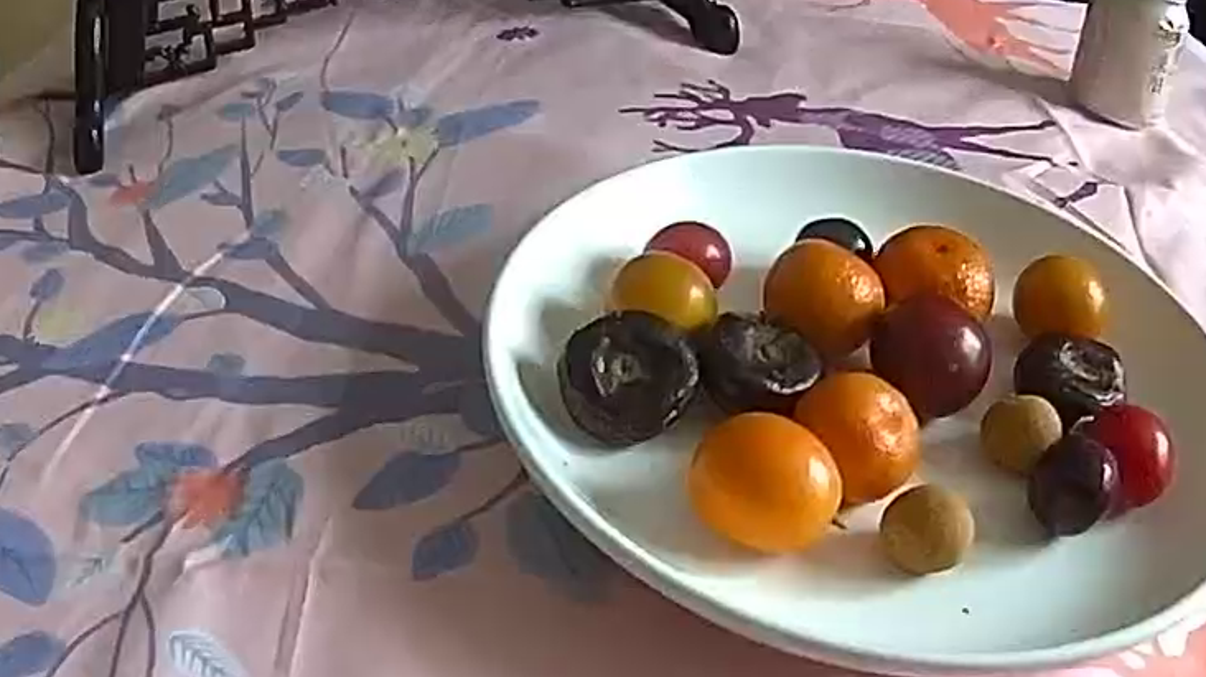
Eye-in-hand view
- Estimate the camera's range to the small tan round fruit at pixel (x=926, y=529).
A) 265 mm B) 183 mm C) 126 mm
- A)
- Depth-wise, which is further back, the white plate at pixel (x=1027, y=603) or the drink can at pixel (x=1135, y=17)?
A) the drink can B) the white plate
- A)
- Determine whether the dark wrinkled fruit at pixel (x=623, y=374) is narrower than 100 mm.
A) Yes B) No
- A)
